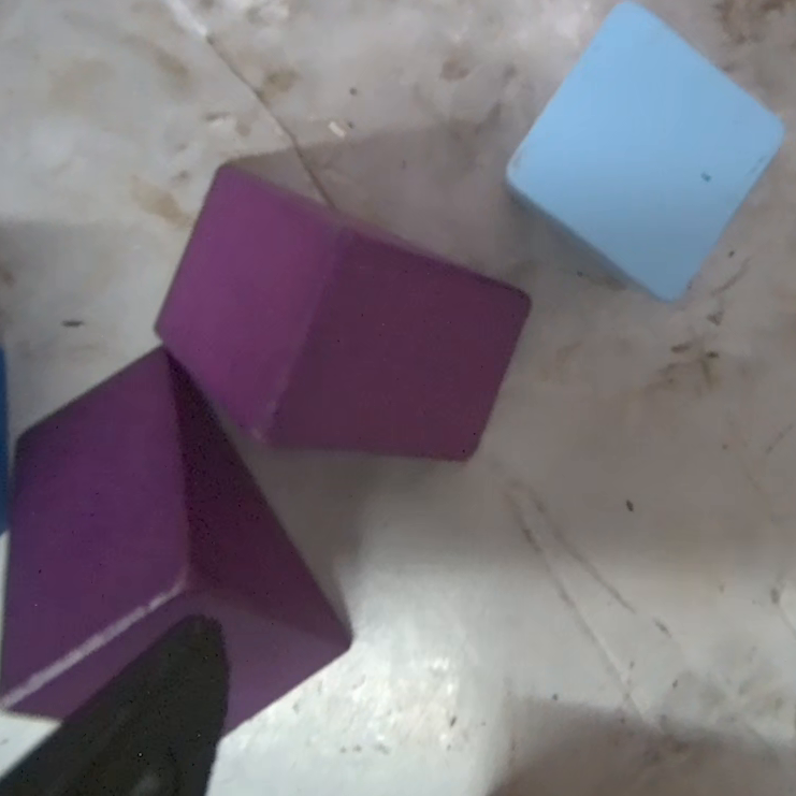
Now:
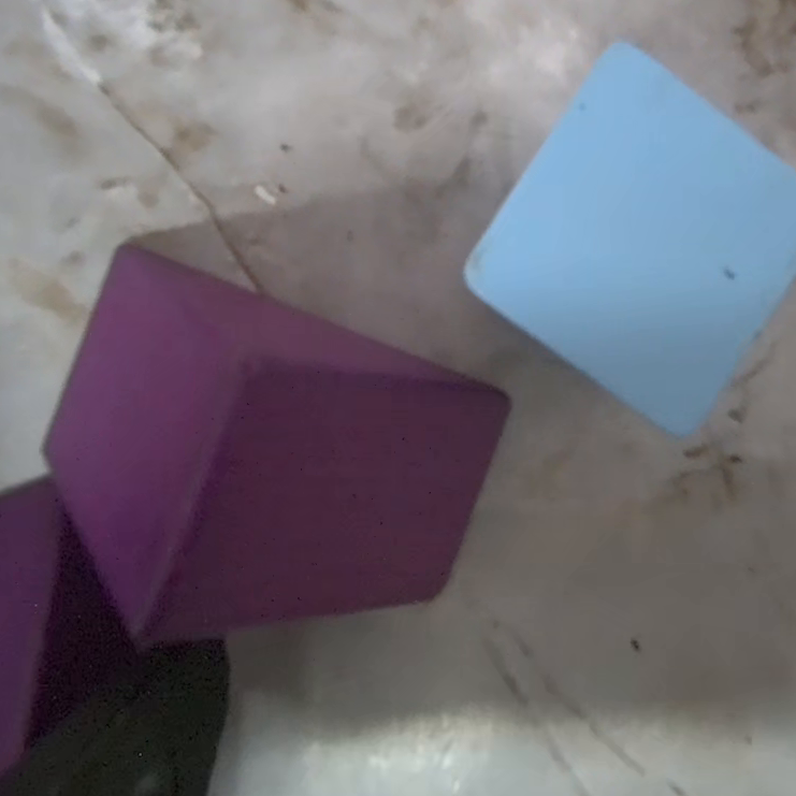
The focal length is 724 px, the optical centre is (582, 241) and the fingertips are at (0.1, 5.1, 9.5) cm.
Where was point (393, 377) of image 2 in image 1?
[442, 265]
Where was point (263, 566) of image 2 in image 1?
[343, 405]
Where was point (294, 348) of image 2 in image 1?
[372, 233]
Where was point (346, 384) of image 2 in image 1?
[411, 262]
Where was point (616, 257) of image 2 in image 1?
[618, 162]
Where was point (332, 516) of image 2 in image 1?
[395, 371]
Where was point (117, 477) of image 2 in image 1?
[229, 330]
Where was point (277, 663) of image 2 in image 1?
[339, 513]
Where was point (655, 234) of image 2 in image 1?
[649, 146]
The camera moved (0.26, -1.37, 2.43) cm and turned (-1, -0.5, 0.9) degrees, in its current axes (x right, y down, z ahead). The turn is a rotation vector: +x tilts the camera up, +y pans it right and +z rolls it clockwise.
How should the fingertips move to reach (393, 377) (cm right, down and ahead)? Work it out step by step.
In image 1: (442, 265)
Lens distortion: small
Corrected for the turn = (442, 265) rotated by (1, 0.5, -0.9) degrees = (449, 254)
Shift in y = 254 − 377 = -123 px
Pixels from centre = 254 − 241 = 13 px
Depth = (focal length × move down − pixels from centre × move ahead) ÷ shift = (724 × (-1.37) − 13 × 2.43) ÷ (-123) = (-991.88 − 31.59) ÷ (-123) = -1023.47 ÷ (-123) = 8.3 cm
Right of the camera = (x − centre x) × depth ÷ focal length = (393 − 582) × 8.3 ÷ 724 = -2.2 cm
Down from the camera = (y − centre y) × depth ÷ focal length = (377 − 241) × 8.3 ÷ 724 = 1.6 cm
Offset = (right, down, depth) − fingertips = (-2.2, 1.6, 8.3) − (0.1, 5.1, 9.5) = (-2.3, -3.5, -1.2) cm
Would the fingertips close on that exact spot? no
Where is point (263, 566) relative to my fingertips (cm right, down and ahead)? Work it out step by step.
In image 1: (343, 405)
Lens distortion: small
Corrected for the turn = (343, 405) rotated by (1, 0.5, -0.9) degrees = (353, 395)
Shift in y = 395 − 566 = -171 px
Pixels from centre = 395 − 241 = 154 px
Depth = (focal length × move down − pixels from centre × move ahead) ÷ shift = (724 × (-1.37) − 154 × 2.43) ÷ (-171) = (-991.88 − 374.22) ÷ (-171) = -1366.1 ÷ (-171) = 8.0 cm
Right of the camera ≈ -3.5 cm
Down from the camera ≈ 3.4 cm
Offset = (right, down, depth) − fingertips = (-3.5, 3.4, 8.0) − (0.1, 5.1, 9.5) = (-3.6, -1.7, -1.5) cm
Would the fingertips close on that exact spot? no
